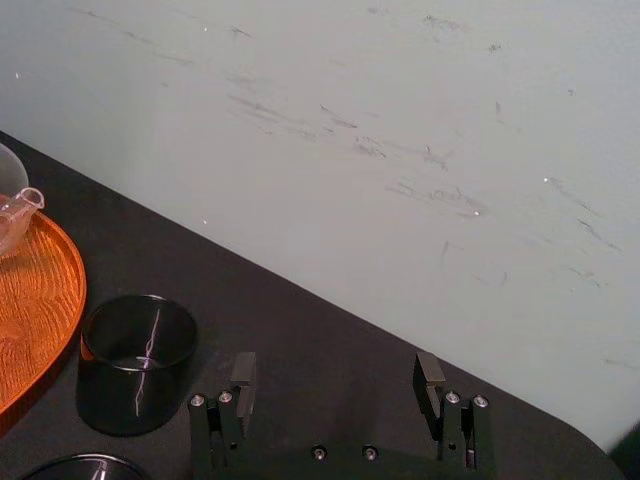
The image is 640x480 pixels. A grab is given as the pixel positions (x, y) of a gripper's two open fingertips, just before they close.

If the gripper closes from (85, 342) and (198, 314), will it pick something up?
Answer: No

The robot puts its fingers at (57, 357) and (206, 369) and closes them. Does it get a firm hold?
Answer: Yes

